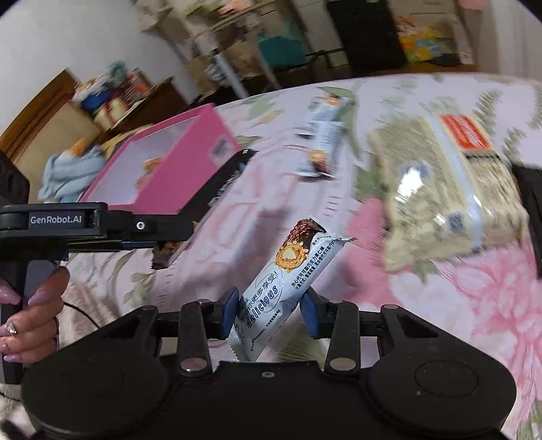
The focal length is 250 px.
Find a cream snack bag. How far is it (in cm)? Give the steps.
Position in the image: (270, 300)
Edges: (232, 346), (327, 229)
Size in the image = √((327 - 232)² + (346 - 229)²) = 151 px
True size ≈ 7.9 cm
Distance from the camera = focal length · true size / size in the image = 250 · 7.9 / 151 = 13.1 cm
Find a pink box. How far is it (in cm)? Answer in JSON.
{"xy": [194, 143], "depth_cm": 32.6}
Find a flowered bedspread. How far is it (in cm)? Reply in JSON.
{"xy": [460, 292], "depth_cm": 14.8}
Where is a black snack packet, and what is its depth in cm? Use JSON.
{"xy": [200, 205], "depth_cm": 17.9}
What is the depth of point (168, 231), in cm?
15.3
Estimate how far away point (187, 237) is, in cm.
16.3
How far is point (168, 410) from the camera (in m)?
0.041
